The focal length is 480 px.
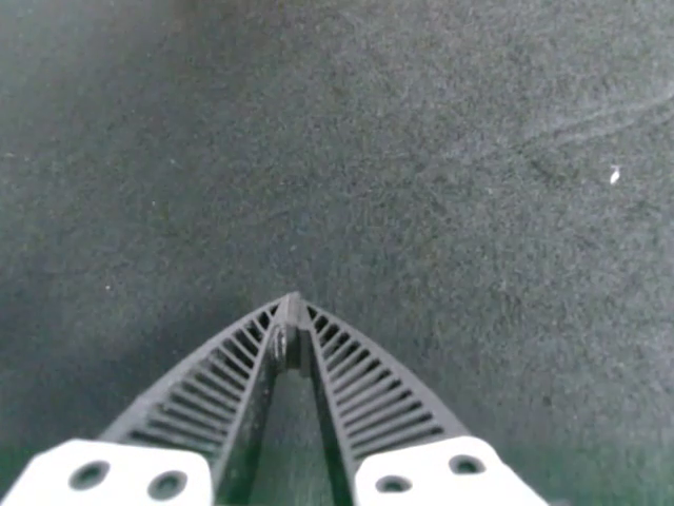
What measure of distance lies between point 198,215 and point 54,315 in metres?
0.056

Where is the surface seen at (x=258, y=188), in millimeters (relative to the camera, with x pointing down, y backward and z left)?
(-21, -174, 25)

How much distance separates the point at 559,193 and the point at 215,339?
135mm

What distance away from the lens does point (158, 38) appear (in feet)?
0.663

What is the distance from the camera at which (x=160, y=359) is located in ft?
0.494

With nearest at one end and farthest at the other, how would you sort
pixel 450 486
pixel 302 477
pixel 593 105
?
pixel 450 486, pixel 302 477, pixel 593 105

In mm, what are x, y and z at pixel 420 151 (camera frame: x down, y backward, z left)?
(-36, -181, -35)

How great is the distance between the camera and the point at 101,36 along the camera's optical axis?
0.203m

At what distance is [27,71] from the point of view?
195 mm

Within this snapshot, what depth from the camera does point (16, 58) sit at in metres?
0.198

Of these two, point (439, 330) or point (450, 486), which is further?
point (439, 330)

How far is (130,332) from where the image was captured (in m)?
0.154

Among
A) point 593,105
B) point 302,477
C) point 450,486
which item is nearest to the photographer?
point 450,486

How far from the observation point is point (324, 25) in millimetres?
205

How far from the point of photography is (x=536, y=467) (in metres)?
0.140

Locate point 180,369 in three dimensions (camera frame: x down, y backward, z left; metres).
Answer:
(0.024, -0.095, 0.029)

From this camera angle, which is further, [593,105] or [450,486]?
[593,105]

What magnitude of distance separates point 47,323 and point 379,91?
14.5 centimetres

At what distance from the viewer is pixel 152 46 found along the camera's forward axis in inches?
7.88

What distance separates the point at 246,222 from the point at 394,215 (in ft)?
0.172

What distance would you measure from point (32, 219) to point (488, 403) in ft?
0.540

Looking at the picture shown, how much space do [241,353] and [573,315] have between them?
0.112m
